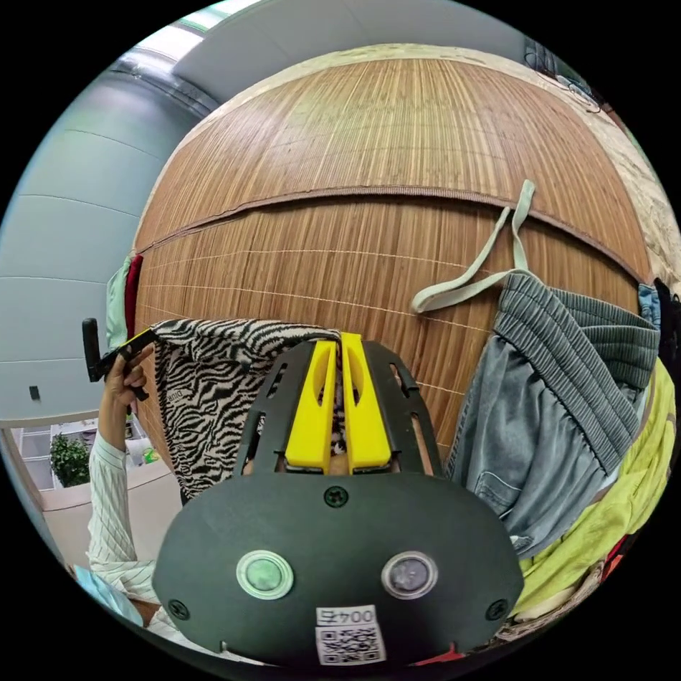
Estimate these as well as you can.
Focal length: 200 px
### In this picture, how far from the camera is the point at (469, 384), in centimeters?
The depth is 18.1cm.

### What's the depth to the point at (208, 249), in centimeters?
The point at (208, 249) sits about 34.4cm away.

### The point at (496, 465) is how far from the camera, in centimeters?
Estimated at 12.2cm.

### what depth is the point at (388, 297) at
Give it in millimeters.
About 221mm from the camera.

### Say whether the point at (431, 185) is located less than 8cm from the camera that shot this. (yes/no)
No.

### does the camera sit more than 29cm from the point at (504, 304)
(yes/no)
No.

